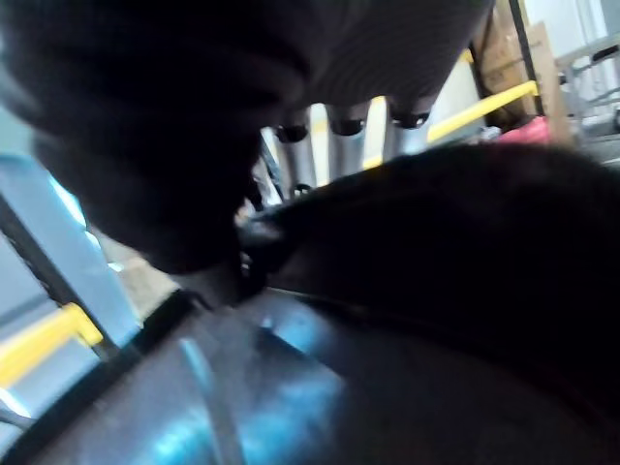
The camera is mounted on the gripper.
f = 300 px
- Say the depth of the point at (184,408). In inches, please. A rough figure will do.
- 5 in
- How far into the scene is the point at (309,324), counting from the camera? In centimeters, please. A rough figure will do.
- 9 cm
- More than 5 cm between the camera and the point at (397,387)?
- Yes
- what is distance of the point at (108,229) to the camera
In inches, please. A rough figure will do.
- 4 in
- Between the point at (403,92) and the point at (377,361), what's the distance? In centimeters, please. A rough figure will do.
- 8 cm
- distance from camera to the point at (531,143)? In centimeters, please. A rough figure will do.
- 8 cm
